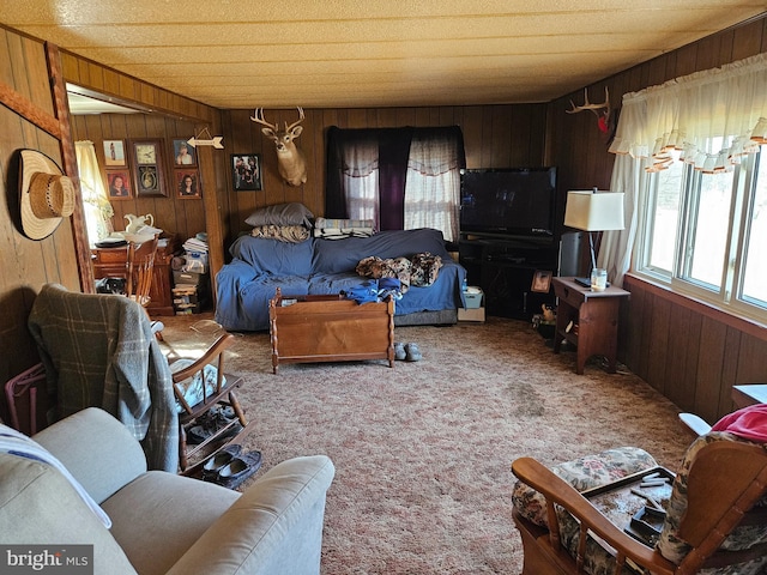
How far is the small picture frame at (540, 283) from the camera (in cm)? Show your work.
Edge pixels: (541, 270), (541, 293)
True span ≈ 21.3 cm
Apparent span = 293 − 270 = 23 px
Focal length ≈ 490 px
Distance = focal length × true span ÷ apparent span = 490 × 21.3 ÷ 23 = 453.8 cm
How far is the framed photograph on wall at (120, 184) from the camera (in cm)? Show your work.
Edge pixels: (119, 169), (119, 199)
True span ≈ 33.9 cm
Apparent span = 199 − 169 = 30 px
Distance = focal length × true span ÷ apparent span = 490 × 33.9 ÷ 30 = 553.7 cm
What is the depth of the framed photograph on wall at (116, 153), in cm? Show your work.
Edge pixels: (114, 139), (114, 166)
True span ≈ 30.4 cm
Apparent span = 166 − 139 = 27 px
Distance = focal length × true span ÷ apparent span = 490 × 30.4 ÷ 27 = 551.7 cm
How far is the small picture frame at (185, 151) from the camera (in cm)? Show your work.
Edge pixels: (184, 139), (184, 166)
True span ≈ 30.7 cm
Apparent span = 166 − 139 = 27 px
Distance = focal length × true span ÷ apparent span = 490 × 30.7 ÷ 27 = 557.1 cm
